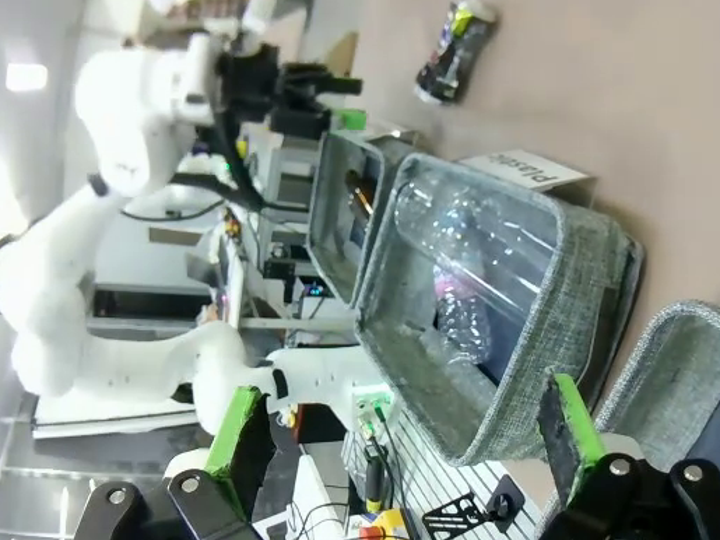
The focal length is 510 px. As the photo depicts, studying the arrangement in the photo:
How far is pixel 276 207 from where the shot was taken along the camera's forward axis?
7.446 feet

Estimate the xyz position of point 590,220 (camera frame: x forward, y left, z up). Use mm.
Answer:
(338, -164, 36)

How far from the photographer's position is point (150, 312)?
15.768 ft

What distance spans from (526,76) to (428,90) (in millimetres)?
142

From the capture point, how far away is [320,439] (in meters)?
2.41

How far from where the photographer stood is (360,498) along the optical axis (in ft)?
3.77

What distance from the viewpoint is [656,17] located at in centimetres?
33.0

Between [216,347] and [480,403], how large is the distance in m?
0.54

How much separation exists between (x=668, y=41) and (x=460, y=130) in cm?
30.7

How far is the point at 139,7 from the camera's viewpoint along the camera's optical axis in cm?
403.0

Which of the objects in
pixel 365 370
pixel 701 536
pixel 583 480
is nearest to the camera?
pixel 701 536

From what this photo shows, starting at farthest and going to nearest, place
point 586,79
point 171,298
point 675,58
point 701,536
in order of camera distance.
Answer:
point 171,298, point 586,79, point 675,58, point 701,536

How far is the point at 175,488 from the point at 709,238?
1.156 ft

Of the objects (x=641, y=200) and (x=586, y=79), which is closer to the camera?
(x=641, y=200)

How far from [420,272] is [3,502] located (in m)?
3.60

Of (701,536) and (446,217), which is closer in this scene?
(701,536)

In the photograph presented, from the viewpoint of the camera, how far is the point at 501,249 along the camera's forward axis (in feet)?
1.68

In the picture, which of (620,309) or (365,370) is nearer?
(620,309)

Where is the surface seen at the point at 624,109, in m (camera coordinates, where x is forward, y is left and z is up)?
(0.371, -0.218, 0.134)

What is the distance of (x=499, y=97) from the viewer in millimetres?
532

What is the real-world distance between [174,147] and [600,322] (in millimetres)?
481

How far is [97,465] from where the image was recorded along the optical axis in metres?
3.37

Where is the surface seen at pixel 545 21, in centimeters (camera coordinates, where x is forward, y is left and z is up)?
(45.6, -18.7, 25.5)
